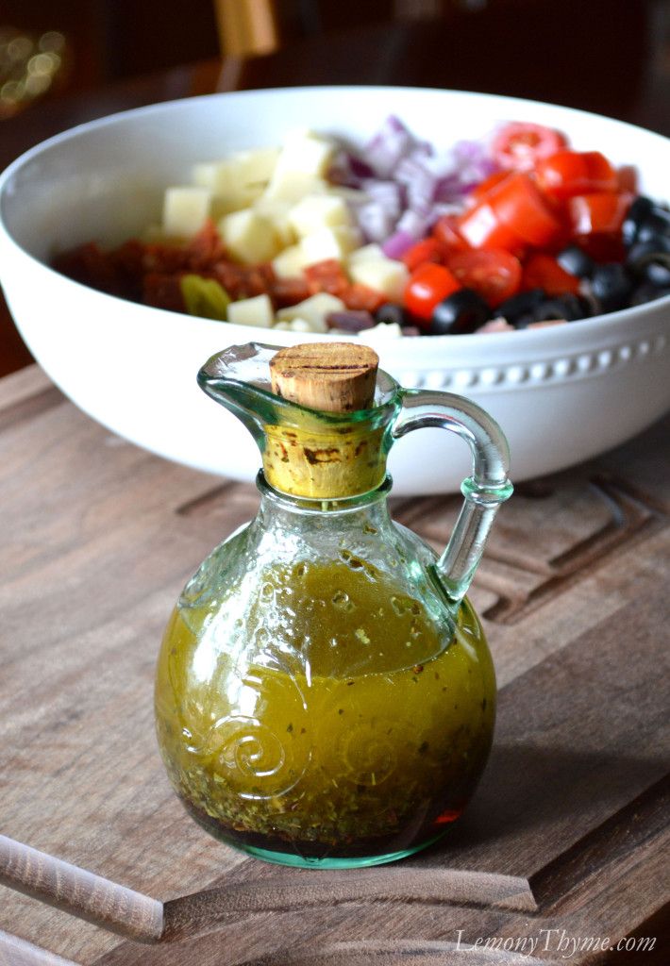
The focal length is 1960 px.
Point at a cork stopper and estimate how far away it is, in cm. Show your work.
Position in the image: (325, 439)
Endpoints: (325, 498), (326, 342)
Size in the image = √((326 - 325)² + (498 - 342)²) = 156 px
Real size ≈ 3.6 cm
Depth = focal length · real size / size in the image = 1960 · 3.6 / 156 = 45.2 cm
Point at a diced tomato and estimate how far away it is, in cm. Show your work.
Position in the image: (576, 174)
Endpoints: (536, 174), (616, 173)
Size in the image = √((616 - 536)² + (174 - 173)²) = 80 px
Real size ≈ 2.9 cm
Depth = focal length · real size / size in the image = 1960 · 2.9 / 80 = 71.0 cm
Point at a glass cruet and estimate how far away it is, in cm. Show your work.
Position in the image: (329, 637)
Endpoints: (310, 864), (326, 343)
Size in the image = √((326 - 310)² + (864 - 343)²) = 521 px
Real size ≈ 12.5 cm
Depth = focal length · real size / size in the image = 1960 · 12.5 / 521 = 47.0 cm
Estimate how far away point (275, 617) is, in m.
0.467
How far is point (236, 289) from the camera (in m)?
0.665
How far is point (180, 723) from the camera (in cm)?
47.4
